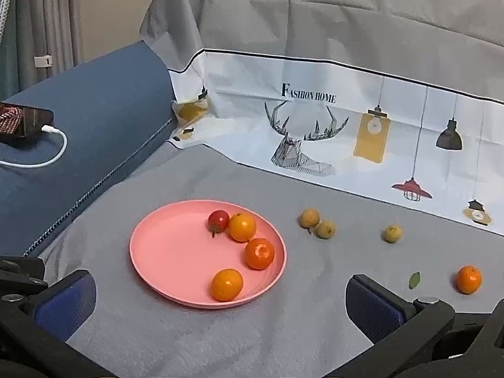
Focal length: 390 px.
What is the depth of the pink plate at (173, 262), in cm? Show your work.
Actual size ≈ 19.9 cm
Opposite edges: (130, 254), (286, 254)
Size in pixels = 286 − 130 = 156 px
Depth = focal length × actual size ÷ size in pixels = 390 × 19.9 ÷ 156 = 49.7 cm
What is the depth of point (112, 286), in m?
0.444
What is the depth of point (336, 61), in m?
0.747
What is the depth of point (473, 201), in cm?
63.3
